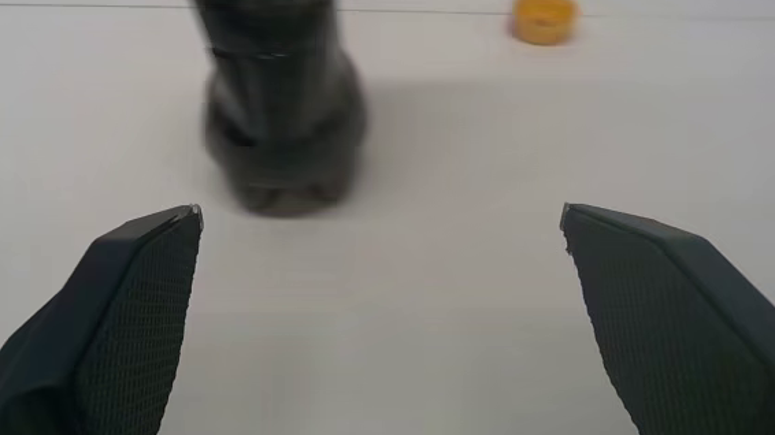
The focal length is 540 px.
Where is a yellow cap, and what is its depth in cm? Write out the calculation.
Location: (545, 14)
Opposite edges: (514, 17), (575, 17)
Apparent size = 575 − 514 = 61 px
True size ≈ 2.9 cm
Distance = focal length × true size / apparent size = 540 × 2.9 / 61 = 25.7 cm
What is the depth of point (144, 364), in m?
0.07
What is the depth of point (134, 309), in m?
0.07
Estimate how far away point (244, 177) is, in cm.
18.0
